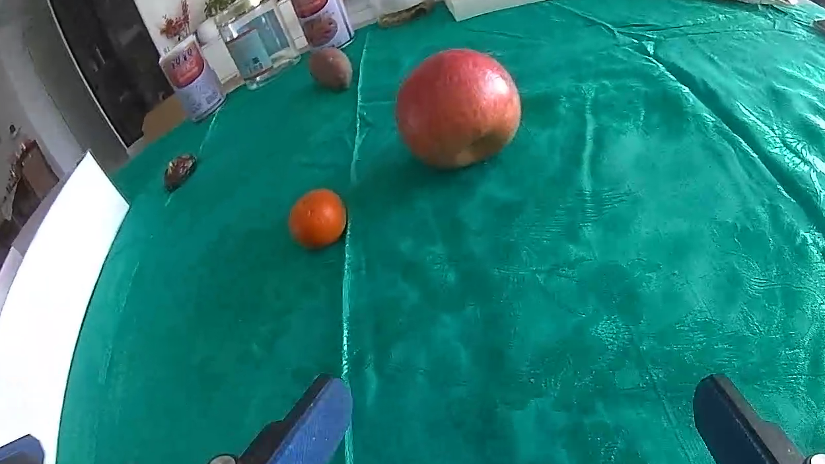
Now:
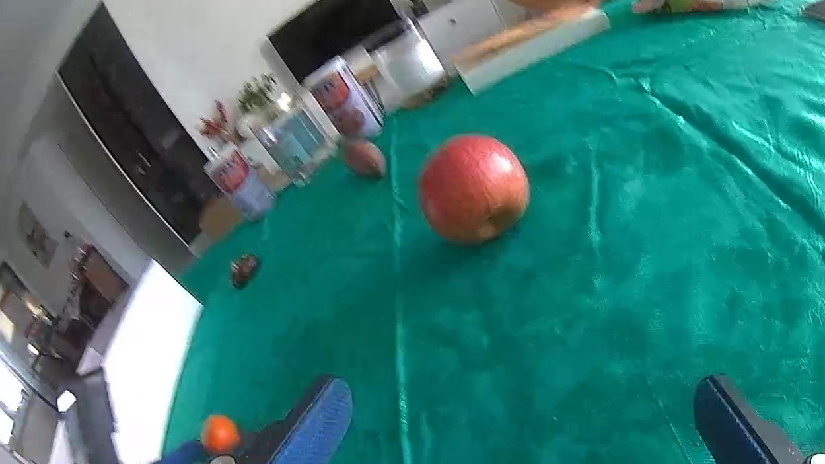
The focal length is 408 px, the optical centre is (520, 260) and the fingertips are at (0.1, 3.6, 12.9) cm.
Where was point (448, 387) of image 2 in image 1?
[403, 326]
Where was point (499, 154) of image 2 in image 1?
[496, 75]
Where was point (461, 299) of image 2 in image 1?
[427, 226]
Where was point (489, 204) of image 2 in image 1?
[479, 125]
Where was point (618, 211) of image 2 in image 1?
[614, 162]
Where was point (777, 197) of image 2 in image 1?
[780, 186]
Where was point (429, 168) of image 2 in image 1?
[412, 78]
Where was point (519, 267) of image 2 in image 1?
[499, 200]
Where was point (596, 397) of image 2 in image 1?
[581, 359]
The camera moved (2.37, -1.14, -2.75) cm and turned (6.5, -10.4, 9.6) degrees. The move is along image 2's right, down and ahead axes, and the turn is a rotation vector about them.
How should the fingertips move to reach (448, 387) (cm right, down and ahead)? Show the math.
Match in image 1: (403, 326)
Lens distortion: small
With the camera's turn undone = (403, 326) rotated by (-6.5, 10.4, -9.6) degrees = (494, 384)
Shift in x = 494 - 448 = 46 px
Pixels from centre = 494 - 520 = -26 px
Depth = (focal length * move right - pixels from centre * move ahead) / shift = (408 * 2.37 - (-26) * (-2.75)) / 46 = (966.96 - 71.5) / 46 = 895.46 / 46 = 19.5 cm
Right of the camera ~ -3.6 cm
Down from the camera ~ 6.4 cm
Offset = (right, down, depth) - fingertips = (-3.6, 6.4, 19.5) - (0.1, 3.6, 12.9) = (-3.7, 2.8, 6.6) cm
Between the fingers? no
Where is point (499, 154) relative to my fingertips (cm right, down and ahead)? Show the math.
Match in image 1: (496, 75)
Lens distortion: small
With the camera's turn undone = (496, 75) rotated by (-6.5, 10.4, -9.6) degrees = (544, 128)
Shift in x = 544 - 499 = 45 px
Pixels from centre = 544 - 520 = 24 px
Depth = (focal length * move right - pixels from centre * move ahead) / shift = (408 * 2.37 - 24 * (-2.75)) / 45 = (966.96 - (-66)) / 45 = 1032.96 / 45 = 23.0 cm
Right of the camera ~ -1.2 cm
Down from the camera ~ -6.1 cm
Offset = (right, down, depth) - fingertips = (-1.2, -6.1, 23.0) - (0.1, 3.6, 12.9) = (-1.3, -9.7, 10.1) cm
Between the fingers? no
